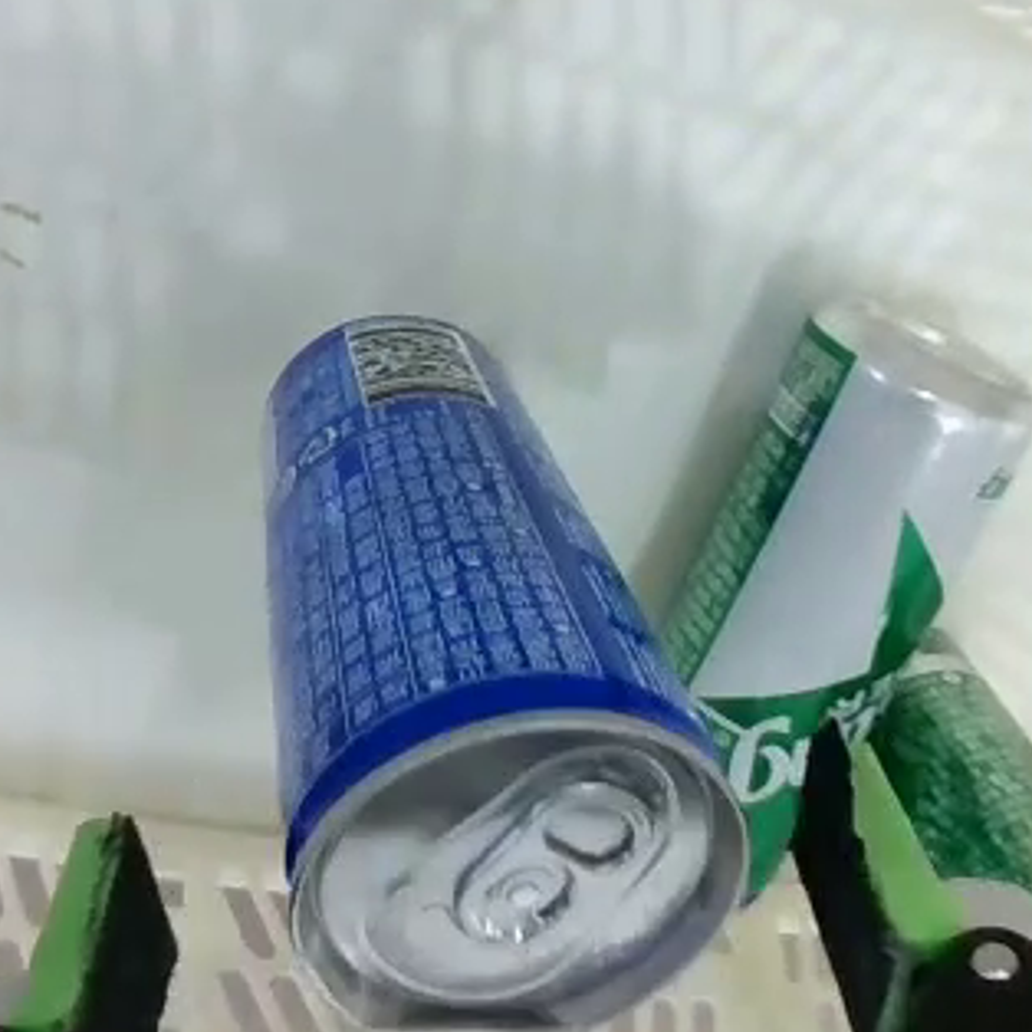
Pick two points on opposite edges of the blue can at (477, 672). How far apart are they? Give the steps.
Physical size ≈ 4.7 cm
Edge pixels: (275, 682), (666, 663)
Apparent size = sqrt((666 - 275)^2 + (682 - 663)^2) = 391 px
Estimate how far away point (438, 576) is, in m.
0.14
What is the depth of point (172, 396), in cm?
23.3
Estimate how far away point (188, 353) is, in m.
0.23
